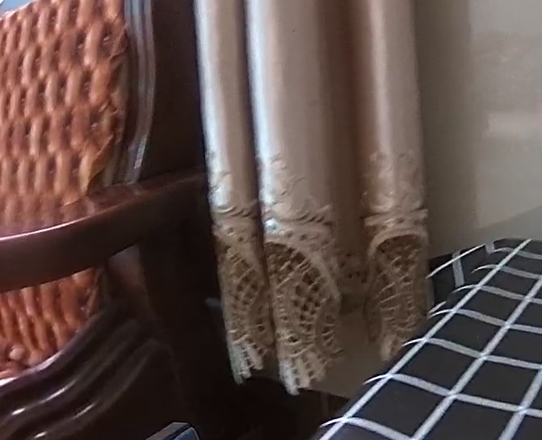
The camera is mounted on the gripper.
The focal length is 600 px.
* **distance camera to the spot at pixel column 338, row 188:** 579 mm
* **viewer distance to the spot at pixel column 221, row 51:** 538 mm
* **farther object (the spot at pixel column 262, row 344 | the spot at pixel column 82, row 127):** the spot at pixel column 82, row 127
